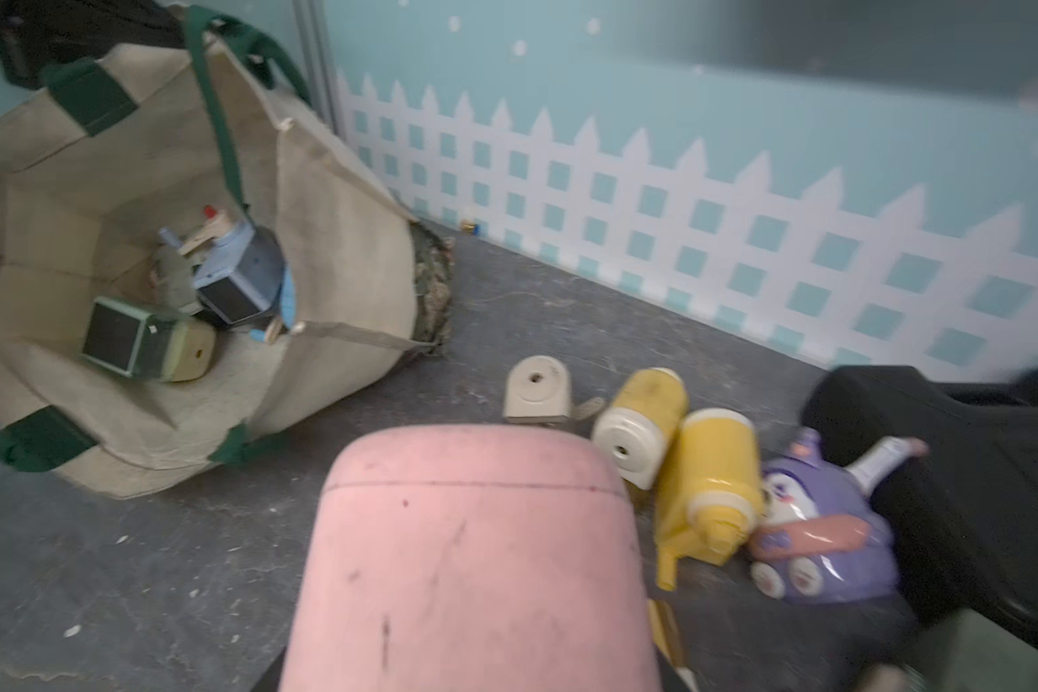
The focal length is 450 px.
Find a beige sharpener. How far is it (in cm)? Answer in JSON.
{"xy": [537, 390], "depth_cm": 32.9}
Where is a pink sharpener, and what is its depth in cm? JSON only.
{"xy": [468, 591], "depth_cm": 6.7}
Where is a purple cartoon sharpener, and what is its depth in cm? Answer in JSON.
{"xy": [822, 549], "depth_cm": 25.8}
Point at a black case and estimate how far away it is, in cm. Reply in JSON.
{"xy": [988, 472], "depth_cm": 28.9}
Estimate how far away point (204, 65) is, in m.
0.306
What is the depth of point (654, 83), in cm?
45.9
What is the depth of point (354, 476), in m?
0.078
